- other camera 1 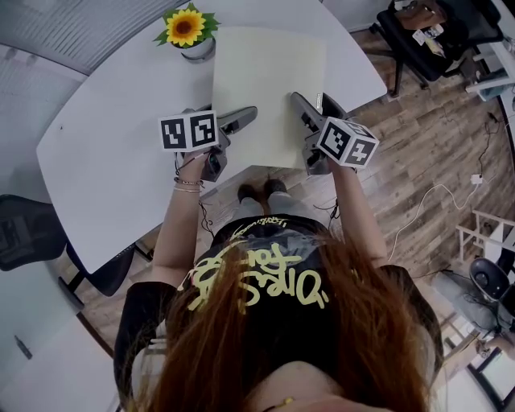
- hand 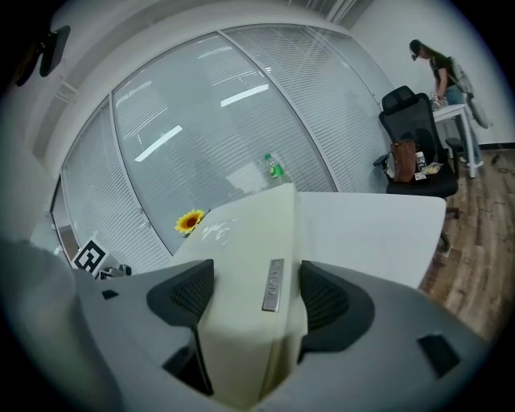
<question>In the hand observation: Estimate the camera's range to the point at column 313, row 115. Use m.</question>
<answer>0.638</answer>
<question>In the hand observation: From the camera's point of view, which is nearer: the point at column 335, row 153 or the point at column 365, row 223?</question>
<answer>point at column 365, row 223</answer>
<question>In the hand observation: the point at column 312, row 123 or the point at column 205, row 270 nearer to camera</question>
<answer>point at column 205, row 270</answer>
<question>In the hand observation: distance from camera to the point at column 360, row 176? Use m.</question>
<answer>0.732</answer>
